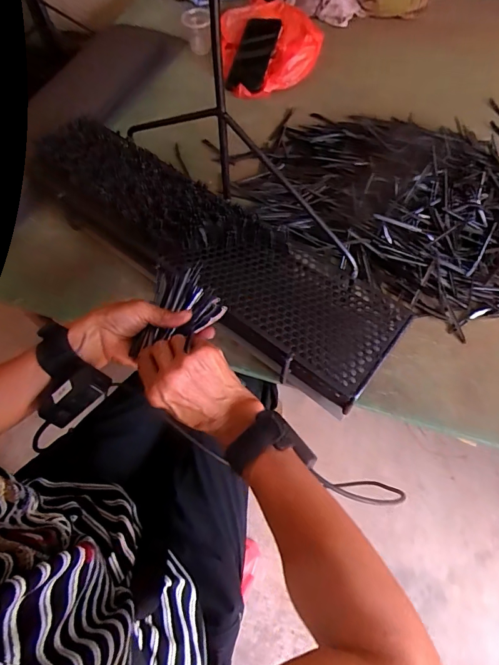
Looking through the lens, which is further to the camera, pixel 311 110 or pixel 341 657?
pixel 311 110

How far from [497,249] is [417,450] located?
61.6 centimetres

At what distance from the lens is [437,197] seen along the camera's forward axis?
0.602m

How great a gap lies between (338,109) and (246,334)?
1.704ft

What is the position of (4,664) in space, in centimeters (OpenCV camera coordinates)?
(-10.0, 13.6, 16.8)

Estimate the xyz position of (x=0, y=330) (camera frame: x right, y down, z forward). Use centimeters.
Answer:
(-37.0, -0.3, 60.9)

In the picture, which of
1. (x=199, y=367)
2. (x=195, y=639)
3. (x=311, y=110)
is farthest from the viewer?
(x=311, y=110)

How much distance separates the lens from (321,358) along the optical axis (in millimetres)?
475

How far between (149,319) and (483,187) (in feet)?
1.748

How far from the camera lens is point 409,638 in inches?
9.36

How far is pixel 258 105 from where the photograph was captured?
0.781m

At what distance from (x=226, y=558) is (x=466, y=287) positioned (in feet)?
1.602

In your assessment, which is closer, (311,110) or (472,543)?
(311,110)

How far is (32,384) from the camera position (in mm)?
404

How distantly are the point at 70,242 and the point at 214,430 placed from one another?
0.454 meters

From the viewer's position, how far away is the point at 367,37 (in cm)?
86.2

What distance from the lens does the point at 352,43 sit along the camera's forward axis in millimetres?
854

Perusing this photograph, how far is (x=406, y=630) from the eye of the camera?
24.0cm

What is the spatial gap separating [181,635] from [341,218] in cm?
56.0

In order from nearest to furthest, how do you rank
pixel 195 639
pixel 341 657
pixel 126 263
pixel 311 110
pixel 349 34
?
1. pixel 341 657
2. pixel 195 639
3. pixel 126 263
4. pixel 311 110
5. pixel 349 34

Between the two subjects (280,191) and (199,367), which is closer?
(199,367)

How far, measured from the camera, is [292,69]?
30.78 inches

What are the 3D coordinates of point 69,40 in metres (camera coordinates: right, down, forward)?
(-0.558, -0.905, 1.270)
